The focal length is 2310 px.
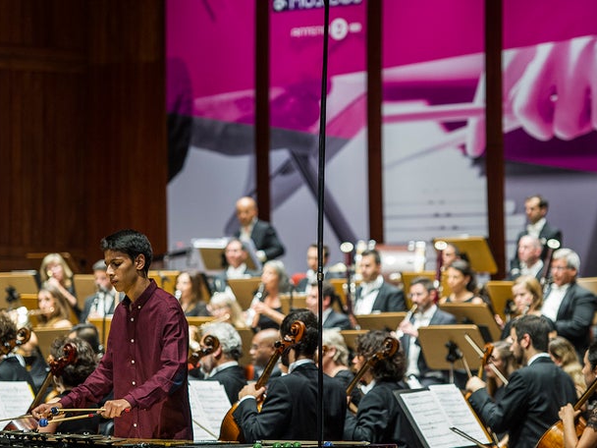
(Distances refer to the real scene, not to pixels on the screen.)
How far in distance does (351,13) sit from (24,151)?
3.62 meters

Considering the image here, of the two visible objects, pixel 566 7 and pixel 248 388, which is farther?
pixel 566 7

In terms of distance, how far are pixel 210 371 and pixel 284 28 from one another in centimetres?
1038

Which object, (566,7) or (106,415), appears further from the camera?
(566,7)

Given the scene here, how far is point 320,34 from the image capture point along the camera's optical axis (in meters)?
23.5

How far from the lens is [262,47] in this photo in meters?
23.6

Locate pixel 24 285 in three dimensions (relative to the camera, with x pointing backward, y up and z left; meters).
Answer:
(-19.17, -0.51, 2.27)

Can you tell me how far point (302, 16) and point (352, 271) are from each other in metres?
5.08

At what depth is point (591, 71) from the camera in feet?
68.7

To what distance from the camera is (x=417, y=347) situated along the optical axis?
15348mm

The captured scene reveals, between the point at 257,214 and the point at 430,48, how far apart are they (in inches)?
102

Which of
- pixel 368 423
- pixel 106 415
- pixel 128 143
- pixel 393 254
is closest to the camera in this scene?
pixel 106 415

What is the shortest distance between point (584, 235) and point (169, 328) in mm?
12993

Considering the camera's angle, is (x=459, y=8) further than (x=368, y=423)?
Yes

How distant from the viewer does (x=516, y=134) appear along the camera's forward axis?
21.6 meters

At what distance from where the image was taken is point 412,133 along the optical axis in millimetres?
22468

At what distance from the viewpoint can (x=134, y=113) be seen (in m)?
24.0

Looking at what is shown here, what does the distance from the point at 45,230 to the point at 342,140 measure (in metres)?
3.23

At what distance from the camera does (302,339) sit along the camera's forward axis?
33.0 ft

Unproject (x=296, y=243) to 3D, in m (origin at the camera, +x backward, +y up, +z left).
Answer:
(-23.34, -0.19, 0.02)

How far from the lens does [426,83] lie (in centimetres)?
2242

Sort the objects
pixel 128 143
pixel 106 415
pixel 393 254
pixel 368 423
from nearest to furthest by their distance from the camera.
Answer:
pixel 106 415
pixel 368 423
pixel 393 254
pixel 128 143

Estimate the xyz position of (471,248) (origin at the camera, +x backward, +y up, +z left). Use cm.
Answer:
(-1837, -19, -138)
